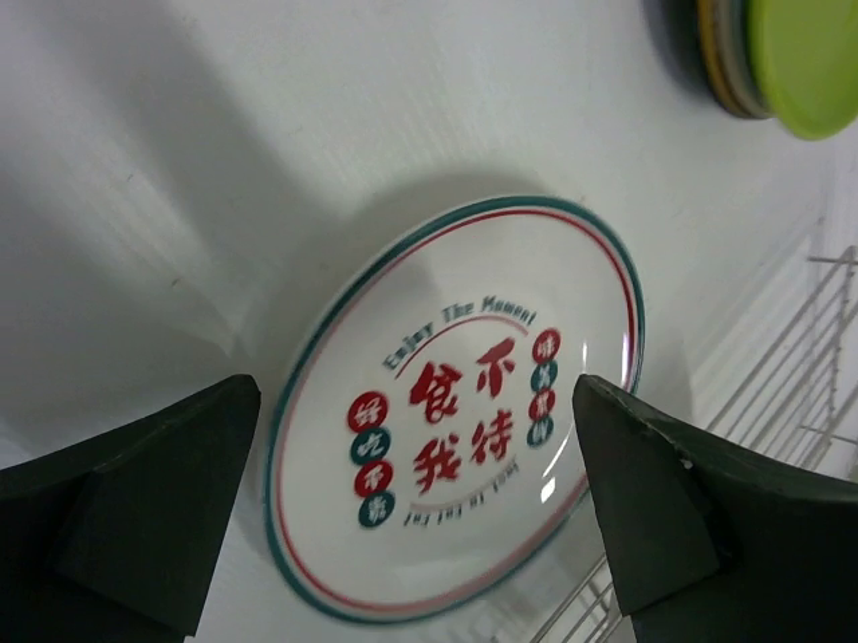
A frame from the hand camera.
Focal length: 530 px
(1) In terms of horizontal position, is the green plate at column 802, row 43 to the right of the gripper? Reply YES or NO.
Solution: YES
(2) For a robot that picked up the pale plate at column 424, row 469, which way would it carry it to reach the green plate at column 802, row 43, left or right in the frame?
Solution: right
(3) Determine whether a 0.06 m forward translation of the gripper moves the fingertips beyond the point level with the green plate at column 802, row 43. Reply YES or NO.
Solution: NO
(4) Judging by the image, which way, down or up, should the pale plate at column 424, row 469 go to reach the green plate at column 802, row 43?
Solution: up
